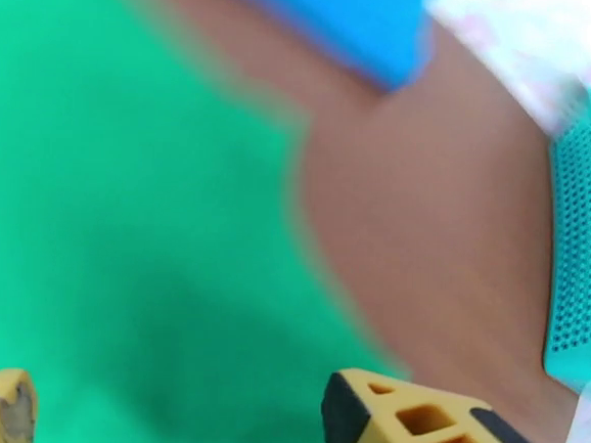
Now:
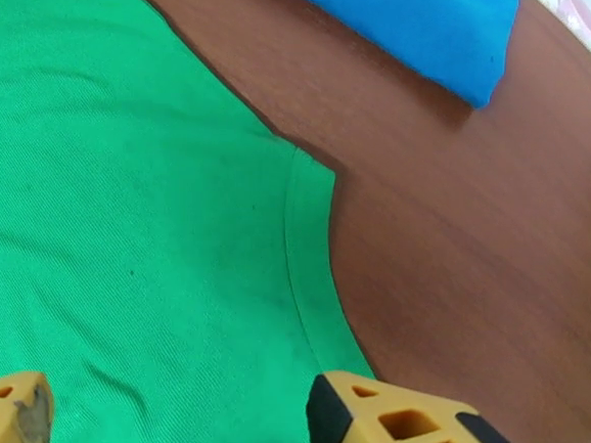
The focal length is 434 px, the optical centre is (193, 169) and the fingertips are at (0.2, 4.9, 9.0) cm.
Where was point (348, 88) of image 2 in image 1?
[281, 69]
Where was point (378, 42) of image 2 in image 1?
[311, 34]
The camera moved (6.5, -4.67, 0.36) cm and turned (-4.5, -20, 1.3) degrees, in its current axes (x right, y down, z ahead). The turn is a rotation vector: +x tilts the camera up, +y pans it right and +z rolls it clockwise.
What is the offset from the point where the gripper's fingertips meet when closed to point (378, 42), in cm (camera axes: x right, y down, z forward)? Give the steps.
In image 1: (311, 34)
Lens distortion: too large to triangulate
Depth by eye ≈ 25.4 cm
Right of the camera ≈ 12.2 cm
Down from the camera ≈ -8.4 cm
From the fingertips = (right, down, depth) − fingertips = (12.2, -8.4, 25.4) − (0.2, 4.9, 9.0) = (12.0, -13.3, 16.4) cm
Between the fingers? no
